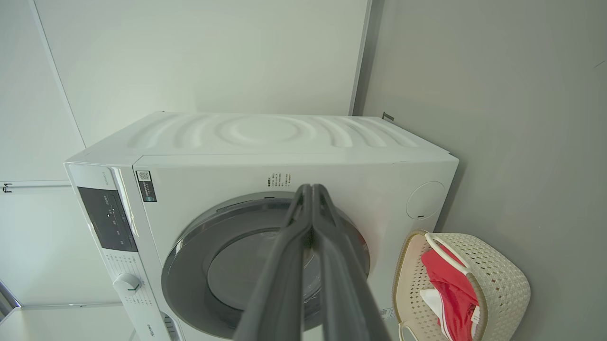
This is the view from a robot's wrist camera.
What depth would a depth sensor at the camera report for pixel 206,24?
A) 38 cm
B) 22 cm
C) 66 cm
C)

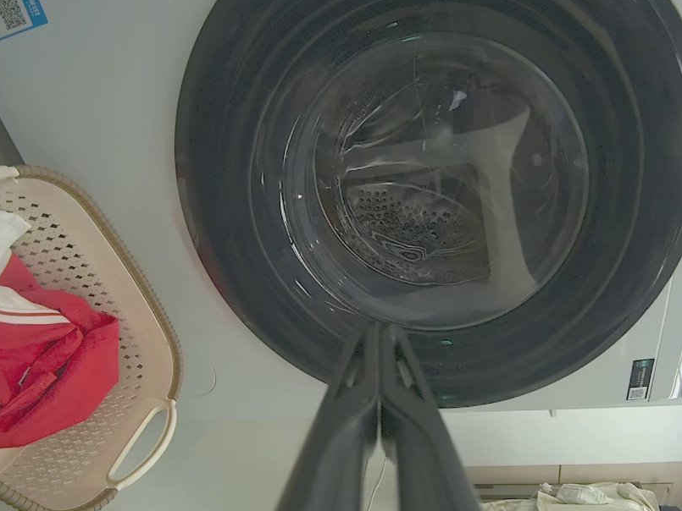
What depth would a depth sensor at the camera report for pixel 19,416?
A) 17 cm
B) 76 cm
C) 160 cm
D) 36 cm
D)

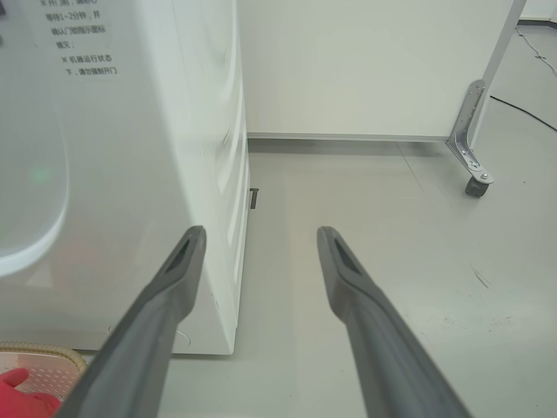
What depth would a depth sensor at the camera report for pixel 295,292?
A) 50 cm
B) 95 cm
A)

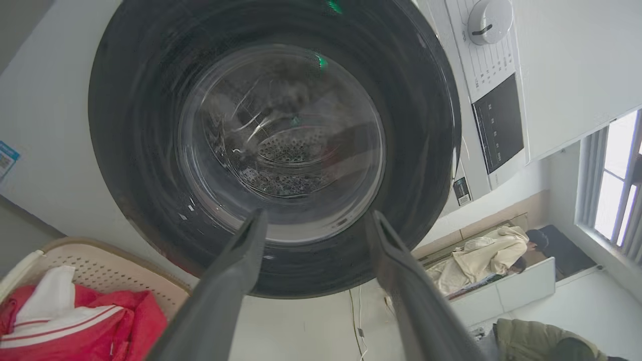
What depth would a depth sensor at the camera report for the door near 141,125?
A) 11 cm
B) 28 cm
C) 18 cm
B)

